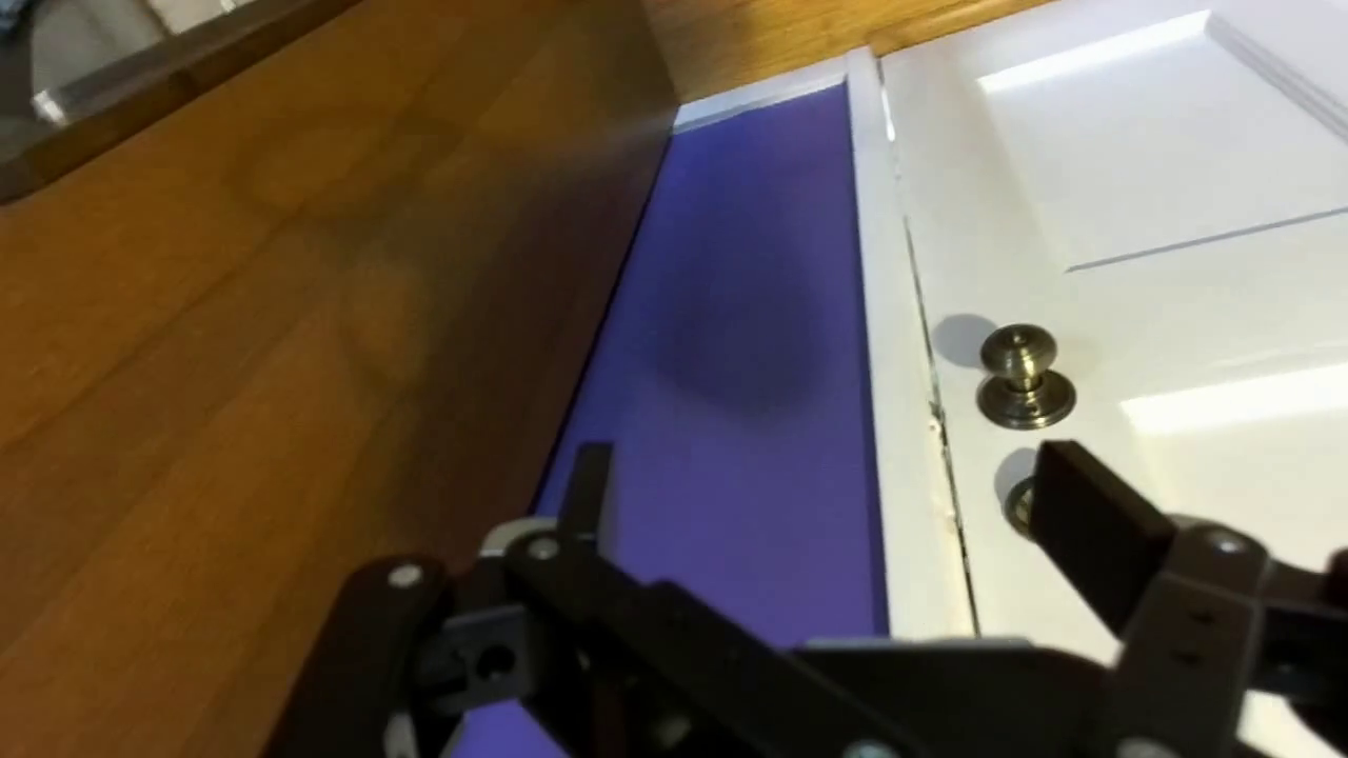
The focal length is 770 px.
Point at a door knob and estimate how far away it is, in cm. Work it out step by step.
Pixel: (1027, 393)
Edges: (1026, 324), (1026, 429)
Size in pixels = 429 − 324 = 105 px
Actual size ≈ 7.8 cm
Depth = focal length × actual size ÷ size in pixels = 770 × 7.8 ÷ 105 = 57.2 cm
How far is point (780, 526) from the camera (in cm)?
55.8
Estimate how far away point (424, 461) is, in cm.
55.5
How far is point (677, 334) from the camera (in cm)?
82.1
